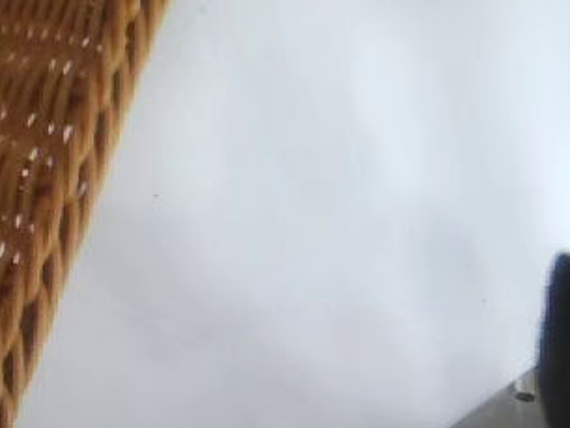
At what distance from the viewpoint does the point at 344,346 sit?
0.467 metres

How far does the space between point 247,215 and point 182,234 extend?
3.6 centimetres

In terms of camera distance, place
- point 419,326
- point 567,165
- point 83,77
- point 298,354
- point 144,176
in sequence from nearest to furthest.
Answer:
point 83,77
point 144,176
point 298,354
point 419,326
point 567,165

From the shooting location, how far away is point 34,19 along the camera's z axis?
241 millimetres

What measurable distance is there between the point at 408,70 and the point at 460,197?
83 mm

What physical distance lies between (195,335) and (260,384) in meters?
0.047

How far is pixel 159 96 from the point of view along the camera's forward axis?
367 mm

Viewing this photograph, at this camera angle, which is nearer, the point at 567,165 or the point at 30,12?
the point at 30,12

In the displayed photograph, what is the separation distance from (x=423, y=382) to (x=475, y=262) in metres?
0.072

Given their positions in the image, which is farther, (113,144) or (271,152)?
(271,152)

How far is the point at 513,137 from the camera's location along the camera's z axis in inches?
21.63

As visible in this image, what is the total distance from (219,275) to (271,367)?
0.180ft

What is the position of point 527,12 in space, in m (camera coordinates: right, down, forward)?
(0.136, -0.113, 0.544)

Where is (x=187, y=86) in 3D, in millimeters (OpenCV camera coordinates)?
(-38, -50, 377)

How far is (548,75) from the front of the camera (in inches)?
22.36

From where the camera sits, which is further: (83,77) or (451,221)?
(451,221)

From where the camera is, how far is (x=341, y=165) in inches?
17.63

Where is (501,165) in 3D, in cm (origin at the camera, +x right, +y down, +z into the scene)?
(12.0, -2.8, 54.5)

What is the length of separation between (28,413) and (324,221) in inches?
6.36

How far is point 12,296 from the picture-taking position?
21.5cm

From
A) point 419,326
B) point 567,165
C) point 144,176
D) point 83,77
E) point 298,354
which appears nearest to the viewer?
point 83,77

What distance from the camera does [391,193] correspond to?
0.478 m

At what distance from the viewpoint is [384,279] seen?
0.481 m
